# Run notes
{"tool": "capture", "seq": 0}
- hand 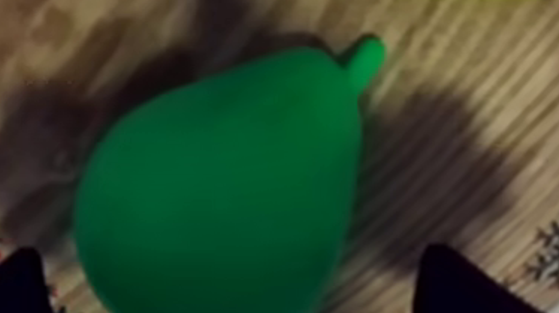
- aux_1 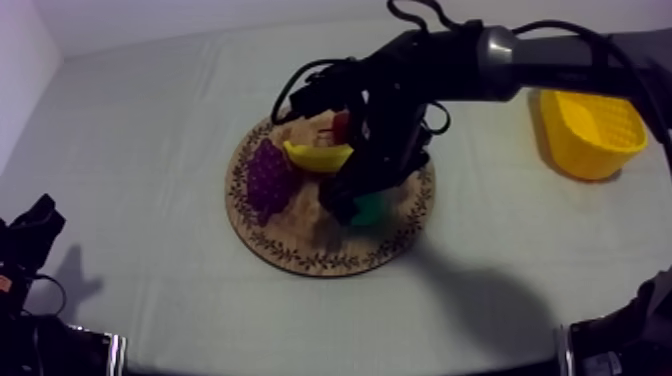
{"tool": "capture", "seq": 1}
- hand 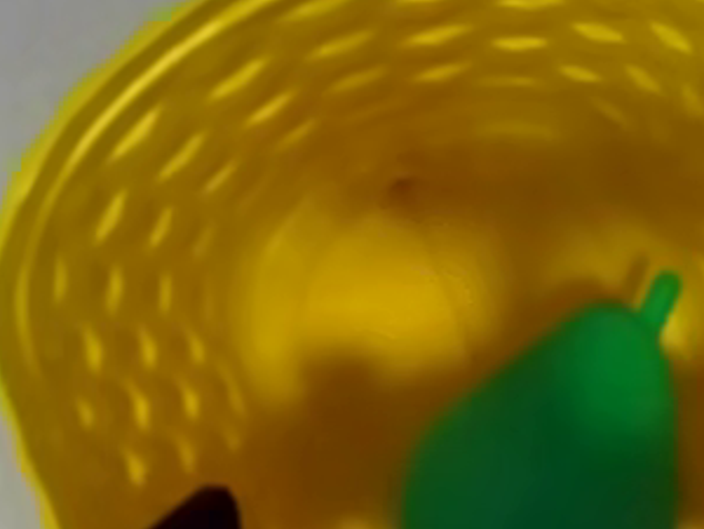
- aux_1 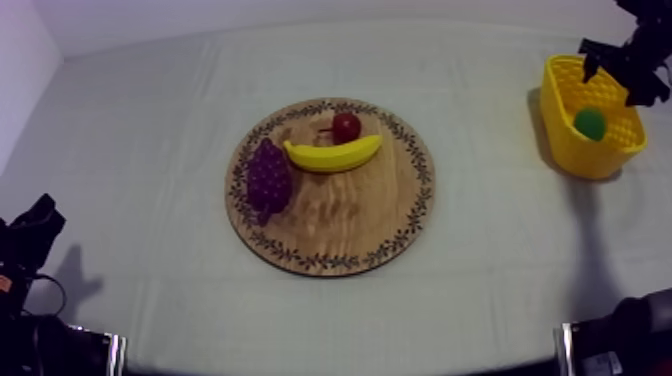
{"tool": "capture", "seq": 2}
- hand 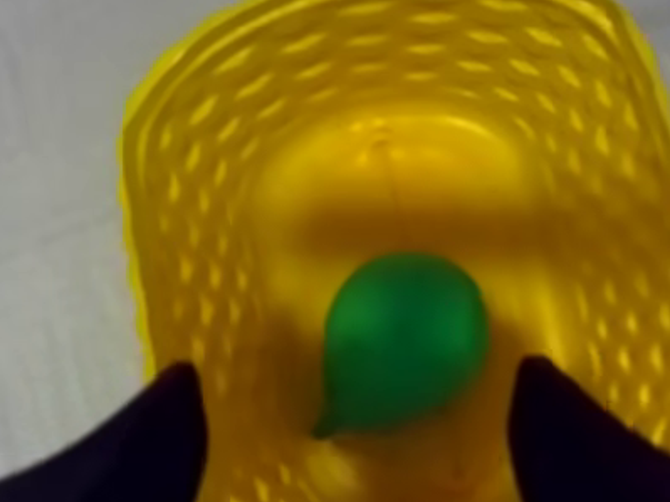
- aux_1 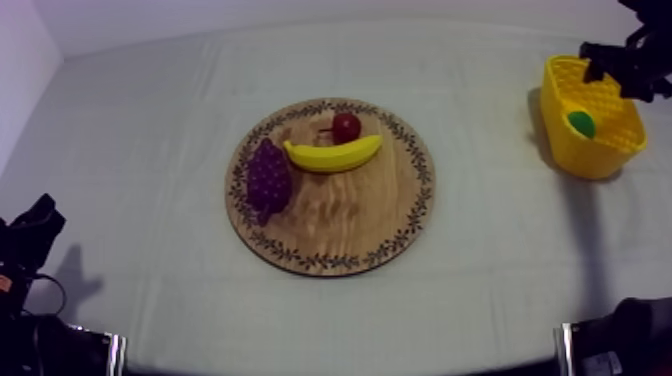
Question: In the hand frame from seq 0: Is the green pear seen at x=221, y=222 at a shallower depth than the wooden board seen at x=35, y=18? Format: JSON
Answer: {"result": true}

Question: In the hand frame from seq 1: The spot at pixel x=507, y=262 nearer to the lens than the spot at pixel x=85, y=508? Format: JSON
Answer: {"result": false}

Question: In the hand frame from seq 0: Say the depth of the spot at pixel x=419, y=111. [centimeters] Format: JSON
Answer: {"result_cm": 16.1}

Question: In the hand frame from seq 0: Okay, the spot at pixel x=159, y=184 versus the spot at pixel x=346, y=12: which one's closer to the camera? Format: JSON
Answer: {"result": "spot at pixel x=159, y=184"}

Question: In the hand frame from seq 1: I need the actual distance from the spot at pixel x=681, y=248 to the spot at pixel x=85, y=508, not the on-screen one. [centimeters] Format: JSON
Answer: {"result_cm": 17.6}

